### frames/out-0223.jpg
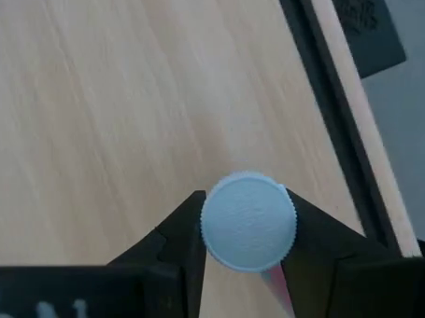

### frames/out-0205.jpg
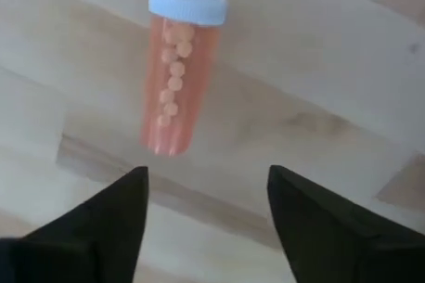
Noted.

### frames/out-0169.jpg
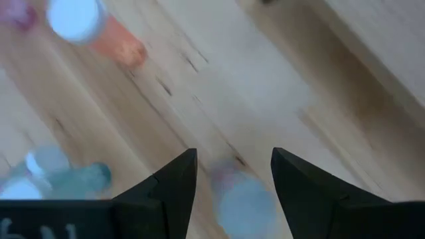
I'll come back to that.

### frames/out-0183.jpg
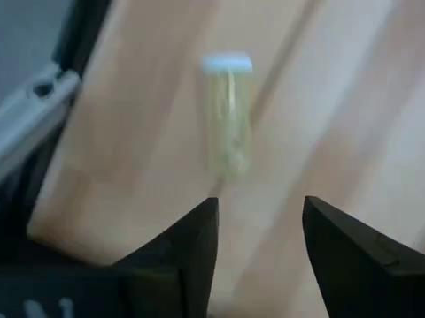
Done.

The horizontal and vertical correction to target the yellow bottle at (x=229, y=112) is 1.3 centimeters left and 2.3 centimeters up.
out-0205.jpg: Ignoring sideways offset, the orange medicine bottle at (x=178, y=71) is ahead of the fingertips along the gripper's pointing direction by 1.9 centimeters.
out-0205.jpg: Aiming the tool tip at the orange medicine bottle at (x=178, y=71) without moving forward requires 1.1 centimeters left and 3.6 centimeters up.
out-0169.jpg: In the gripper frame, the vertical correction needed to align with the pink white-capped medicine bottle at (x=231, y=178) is 3.9 centimeters down.
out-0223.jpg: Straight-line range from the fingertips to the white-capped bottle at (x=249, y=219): 2.7 centimeters.
